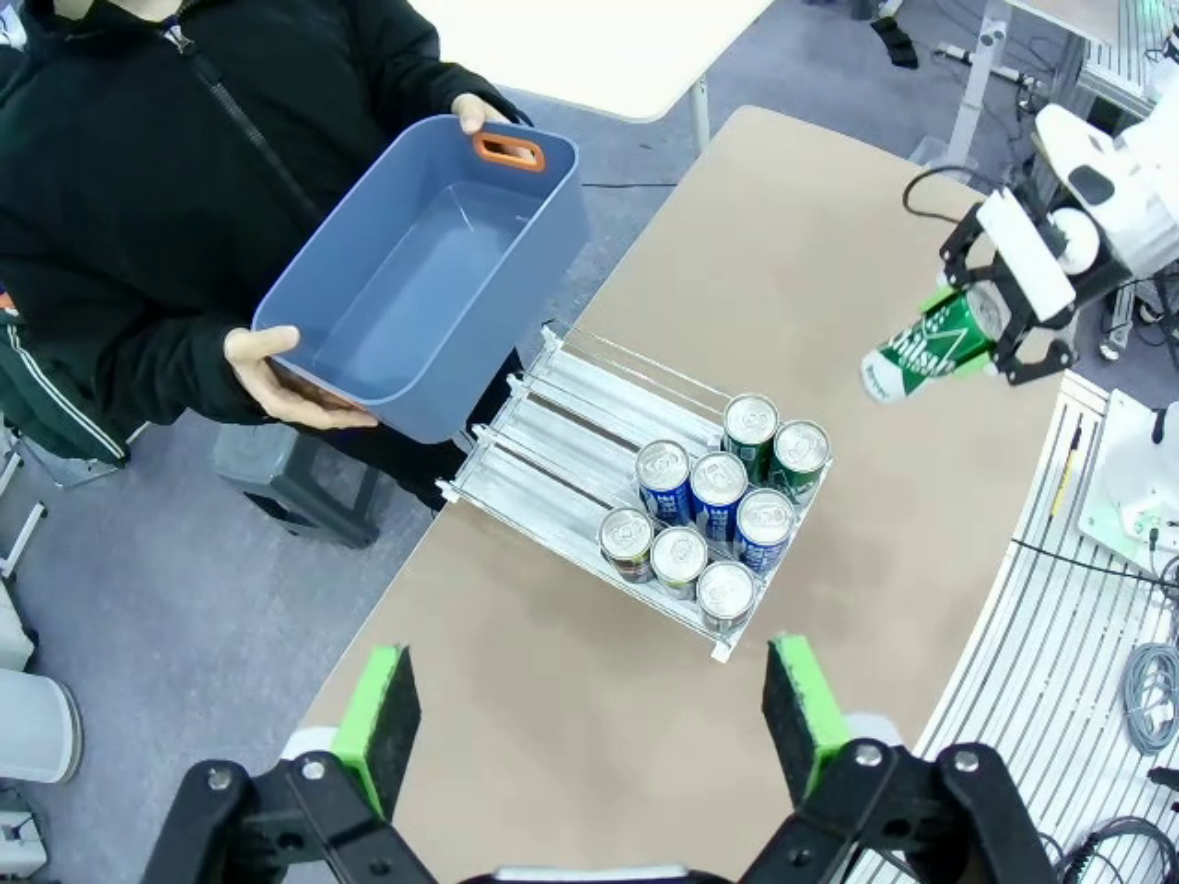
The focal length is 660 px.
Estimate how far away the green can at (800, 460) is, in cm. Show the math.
True span ≈ 4.7 cm
Opposite edges: (774, 447), (820, 470)
Span in the image = √((820 - 774)² + (470 - 447)²) = 51 px
Distance = focal length · true span / span in the image = 660 · 4.7 / 51 = 60.8 cm
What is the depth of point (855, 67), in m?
2.194
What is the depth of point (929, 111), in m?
2.044
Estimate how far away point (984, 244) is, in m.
0.780
